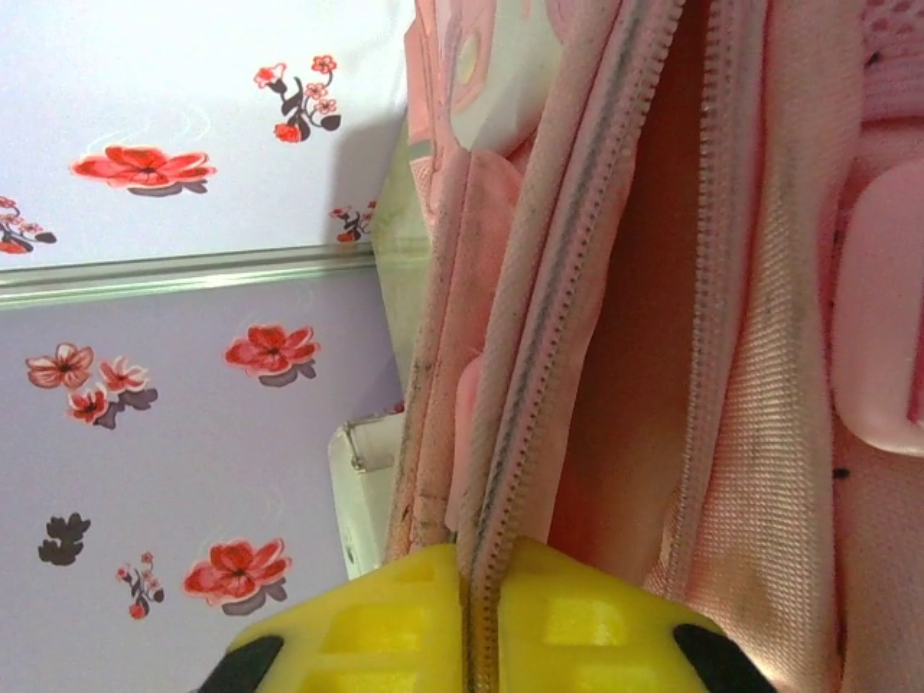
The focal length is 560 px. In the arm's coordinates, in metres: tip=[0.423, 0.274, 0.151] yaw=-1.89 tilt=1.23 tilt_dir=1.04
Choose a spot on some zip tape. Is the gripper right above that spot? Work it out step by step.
Zip tape: pixel (491, 569)
Spot straight below the gripper: (677, 517)
Error right in the picture ≈ 0.014 m, after correcting for the viewing angle (in raw pixels, the point is left of the landing spot)
Error up in the picture ≈ 0.010 m, after correcting for the viewing angle (in raw pixels, the point is below the landing spot)
Picture right, in the arm's axes = (cos(yaw), sin(yaw)) = (cos(-1.89), sin(-1.89)) = (-0.314, -0.949)
Picture up, in the arm's axes = (-sin(yaw), cos(yaw)) = (0.949, -0.314)
Move = error right × picture right + error up × picture up = 0.014 × (-0.314, -0.949) + 0.010 × (0.949, -0.314) = (0.005, -0.016) m
Target = tip + move = (0.423, 0.274) + (0.005, -0.016) = (0.428, 0.258) m
Distance to move = √(0.005² + (-0.016)²) = 0.017 m
Lined up (within 0.02 m)? 0.017 < 0.02, so yes
